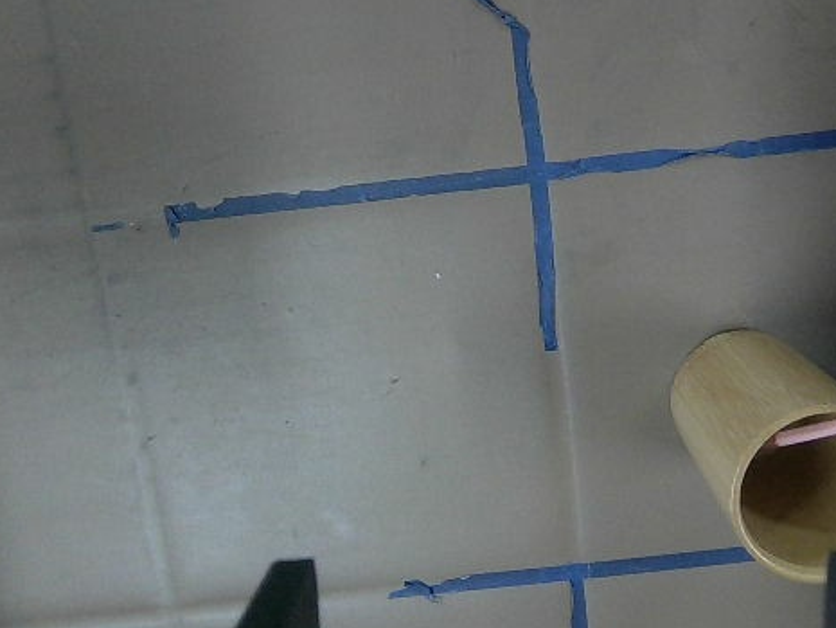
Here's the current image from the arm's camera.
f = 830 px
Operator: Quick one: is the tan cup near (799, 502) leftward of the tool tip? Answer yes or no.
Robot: no
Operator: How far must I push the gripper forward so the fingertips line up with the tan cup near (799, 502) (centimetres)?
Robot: 25.6
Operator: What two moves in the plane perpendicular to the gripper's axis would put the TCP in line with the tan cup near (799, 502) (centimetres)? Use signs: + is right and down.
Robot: 13.6, 8.3
